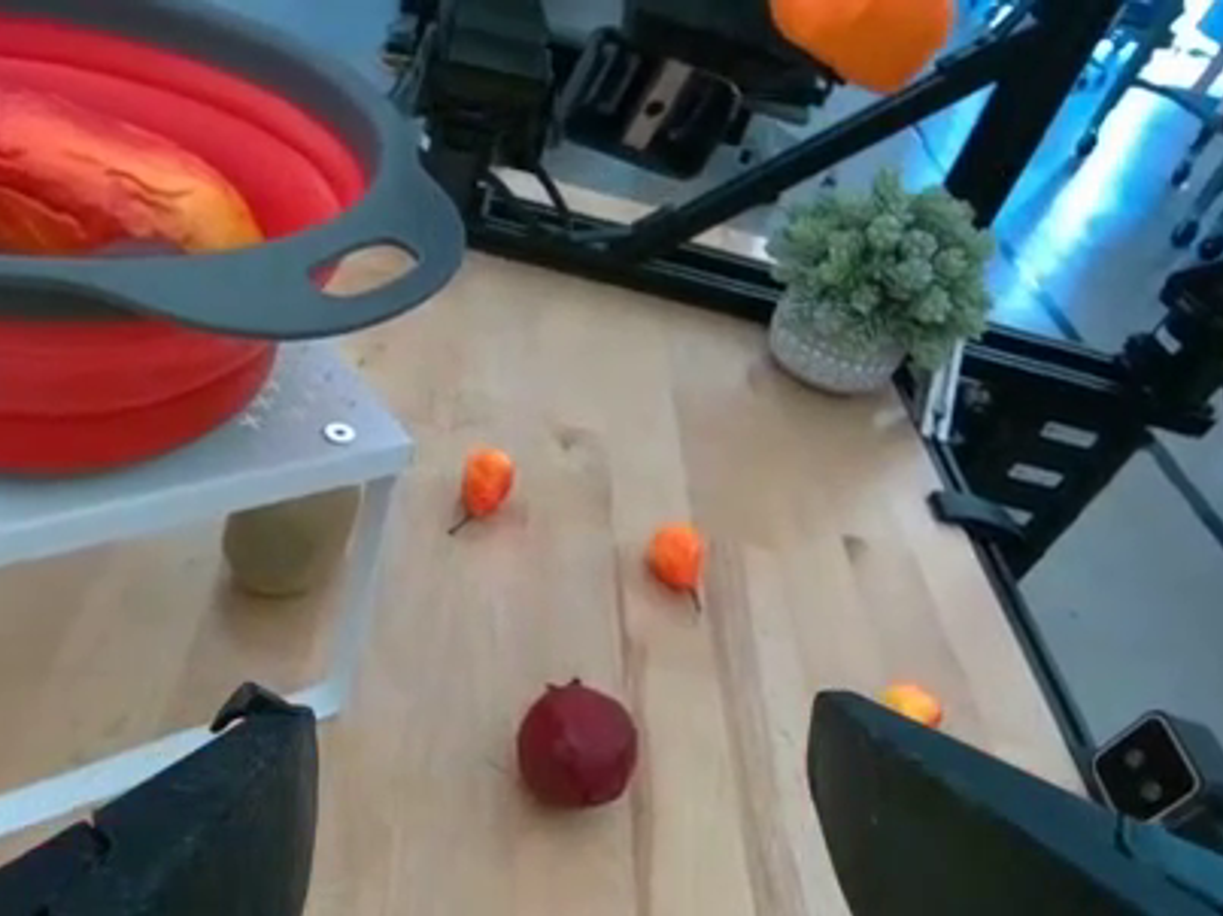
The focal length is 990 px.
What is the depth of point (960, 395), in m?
0.787
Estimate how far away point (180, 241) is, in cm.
26.9
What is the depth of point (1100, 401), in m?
0.781
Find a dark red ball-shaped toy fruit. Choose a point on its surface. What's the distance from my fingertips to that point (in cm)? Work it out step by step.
Where the fingertips would meet: at (559, 727), depth ≈ 11.0 cm
Dark red ball-shaped toy fruit: at (578, 729), depth ≈ 36.8 cm
Ahead = object depth - fingertip depth = 36.8 - 11.0 = 25.8 cm
Right of the fingertips ≈ 3.1 cm
Down from the fingertips ≈ 4.6 cm
Total distance = sqrt(ahead^2 + right^2 + down^2) = sqrt(25.8^2 + 3.1^2 + 4.6^2) = 26.4 cm
